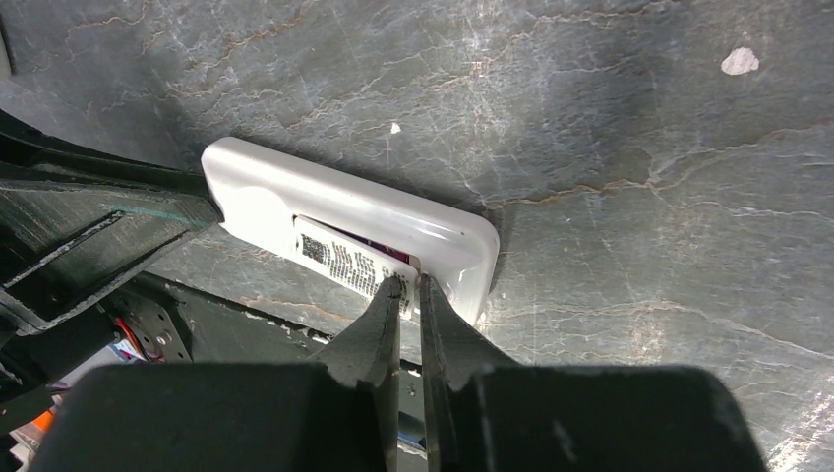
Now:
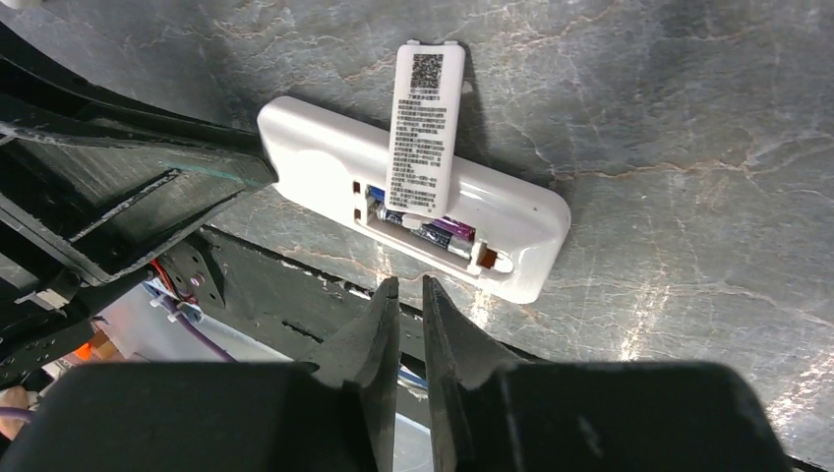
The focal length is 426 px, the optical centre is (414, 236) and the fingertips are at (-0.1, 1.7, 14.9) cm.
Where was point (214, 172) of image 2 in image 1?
[159, 213]
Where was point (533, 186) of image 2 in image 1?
[460, 212]
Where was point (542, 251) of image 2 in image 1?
[475, 274]
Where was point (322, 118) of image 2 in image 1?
[262, 156]
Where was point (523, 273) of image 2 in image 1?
[462, 297]
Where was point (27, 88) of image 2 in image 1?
out of view
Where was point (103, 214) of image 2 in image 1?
[42, 258]
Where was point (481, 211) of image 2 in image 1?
[413, 238]
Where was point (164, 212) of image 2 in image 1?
[109, 256]
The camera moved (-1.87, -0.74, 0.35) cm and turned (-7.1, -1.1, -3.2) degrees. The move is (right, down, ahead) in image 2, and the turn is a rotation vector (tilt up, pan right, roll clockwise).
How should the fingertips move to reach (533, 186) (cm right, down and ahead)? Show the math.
Same point in image 1: (460, 212)
Lens distortion: small
With the camera's turn undone = (460, 212) rotated by (7.1, 1.1, 3.2) degrees = (472, 161)
Disparity in x = 472 - 533 = -61 px
Pixels from centre = 472 - 414 = 58 px
Depth = (focal length * move right - pixels from centre * move ahead) / disparity = (426 * (-1.87) - 58 * 0.35) / (-61) = (-796.62 - 20.3) / (-61) = -816.92 / (-61) = 13.4 cm
Right of the camera = (x - centre x) * depth / focal length = (533 - 414) * 13.4 / 426 = 3.7 cm
Down from the camera = (y - centre y) * depth / focal length = (186 - 236) * 13.4 / 426 = -1.6 cm
From the fingertips = (right, down, depth) - fingertips = (3.7, -1.6, 13.4) - (-0.1, 1.7, 14.9) = (3.8, -3.3, -1.5) cm
If I closed now, would that point be between the fingertips? no
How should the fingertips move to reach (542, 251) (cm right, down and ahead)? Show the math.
Same point in image 1: (475, 274)
Lens distortion: small
With the camera's turn undone = (475, 274) rotated by (7.1, 1.1, 3.2) degrees = (482, 225)
Disparity in x = 482 - 542 = -60 px
Pixels from centre = 482 - 414 = 68 px
Depth = (focal length * move right - pixels from centre * move ahead) / disparity = (426 * (-1.87) - 68 * 0.35) / (-60) = (-796.62 - 23.8) / (-60) = -820.42 / (-60) = 13.7 cm
Right of the camera = (x - centre x) * depth / focal length = (542 - 414) * 13.7 / 426 = 4.1 cm
Down from the camera = (y - centre y) * depth / focal length = (251 - 236) * 13.7 / 426 = 0.5 cm
From the fingertips = (right, down, depth) - fingertips = (4.1, 0.5, 13.7) - (-0.1, 1.7, 14.9) = (4.2, -1.2, -1.2) cm
If I closed now, would that point be between the fingertips? maybe
